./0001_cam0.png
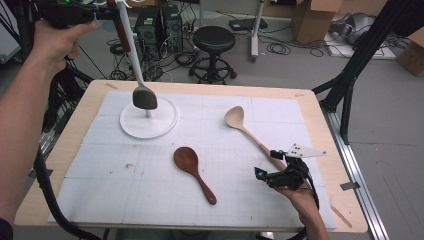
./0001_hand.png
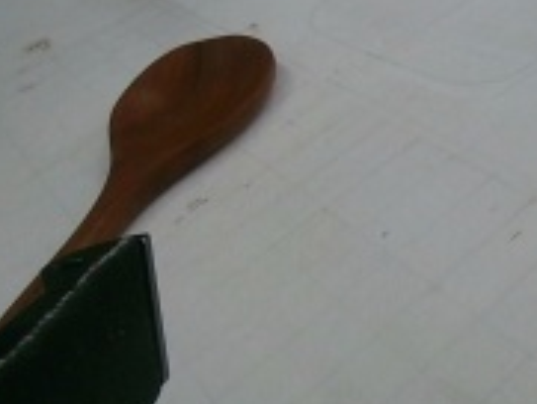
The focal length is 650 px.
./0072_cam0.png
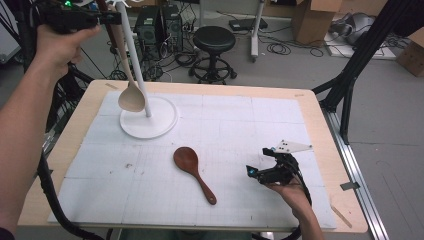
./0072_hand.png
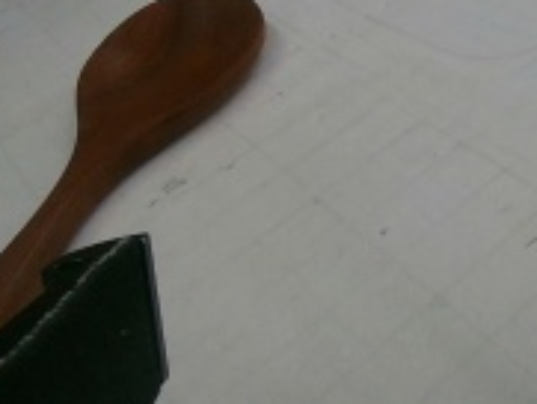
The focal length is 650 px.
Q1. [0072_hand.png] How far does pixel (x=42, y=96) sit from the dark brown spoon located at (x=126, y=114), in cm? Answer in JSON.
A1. {"estimate_cm": 7.1}

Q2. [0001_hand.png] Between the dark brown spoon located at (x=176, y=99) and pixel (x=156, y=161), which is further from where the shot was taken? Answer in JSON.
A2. {"estimate": "dark brown spoon located at (x=176, y=99)"}

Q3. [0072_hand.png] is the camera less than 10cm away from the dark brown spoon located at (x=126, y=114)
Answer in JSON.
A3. {"estimate": false}

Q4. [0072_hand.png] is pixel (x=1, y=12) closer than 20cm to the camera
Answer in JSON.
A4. {"estimate": false}

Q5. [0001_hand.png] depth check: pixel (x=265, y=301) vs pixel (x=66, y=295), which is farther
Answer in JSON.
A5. {"estimate": "pixel (x=265, y=301)"}

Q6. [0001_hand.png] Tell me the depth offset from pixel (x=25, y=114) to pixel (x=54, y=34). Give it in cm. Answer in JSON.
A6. {"estimate_cm": 7.8}

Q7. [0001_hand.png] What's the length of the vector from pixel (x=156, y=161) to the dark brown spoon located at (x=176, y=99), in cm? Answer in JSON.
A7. {"estimate_cm": 5.6}

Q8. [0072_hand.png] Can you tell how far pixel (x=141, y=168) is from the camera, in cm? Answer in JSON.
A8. {"estimate_cm": 25.4}

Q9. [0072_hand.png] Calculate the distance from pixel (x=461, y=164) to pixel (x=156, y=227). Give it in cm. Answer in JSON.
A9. {"estimate_cm": 10.4}

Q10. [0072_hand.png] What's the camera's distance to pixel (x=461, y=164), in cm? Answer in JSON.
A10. {"estimate_cm": 20.3}

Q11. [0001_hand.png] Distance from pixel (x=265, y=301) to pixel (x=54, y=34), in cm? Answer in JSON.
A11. {"estimate_cm": 31.2}

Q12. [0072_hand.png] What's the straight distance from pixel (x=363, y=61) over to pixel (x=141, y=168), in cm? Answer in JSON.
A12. {"estimate_cm": 9.5}

